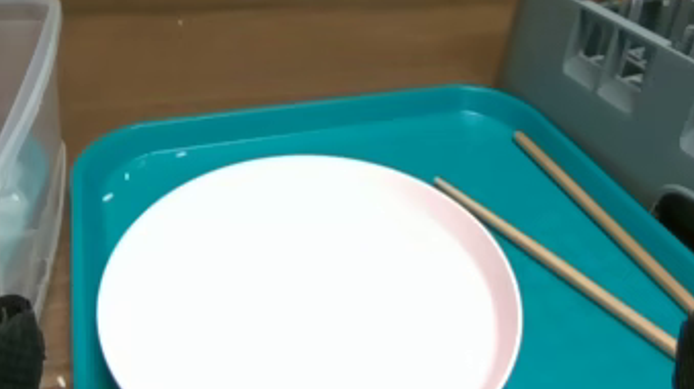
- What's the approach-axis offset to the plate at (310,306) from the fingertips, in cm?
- 16.6 cm
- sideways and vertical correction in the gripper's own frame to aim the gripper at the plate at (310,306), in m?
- left by 0.024 m, down by 0.152 m
